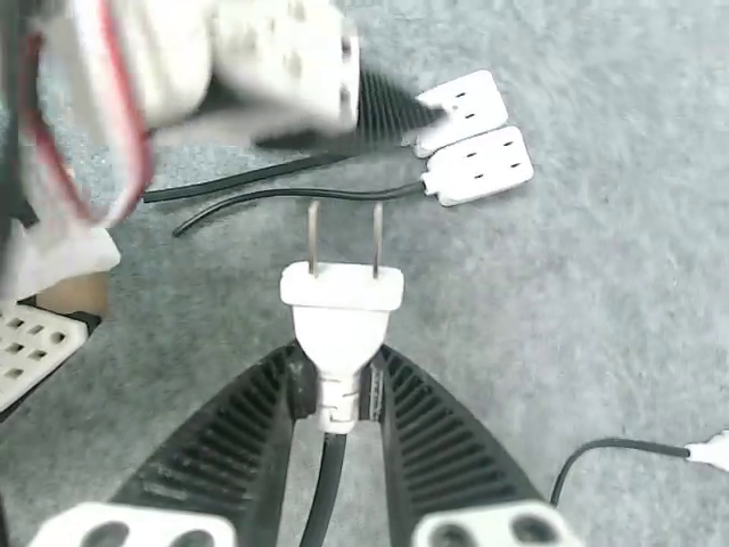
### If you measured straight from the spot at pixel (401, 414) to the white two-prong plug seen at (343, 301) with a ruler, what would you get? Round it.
About 3 centimetres

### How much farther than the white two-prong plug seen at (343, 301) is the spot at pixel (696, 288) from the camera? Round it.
About 19 centimetres

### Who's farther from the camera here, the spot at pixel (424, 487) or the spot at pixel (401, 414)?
The spot at pixel (401, 414)

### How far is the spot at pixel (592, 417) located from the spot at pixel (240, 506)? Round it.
About 25 centimetres

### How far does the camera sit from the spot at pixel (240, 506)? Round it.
About 8 centimetres

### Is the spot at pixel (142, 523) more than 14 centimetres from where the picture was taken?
No

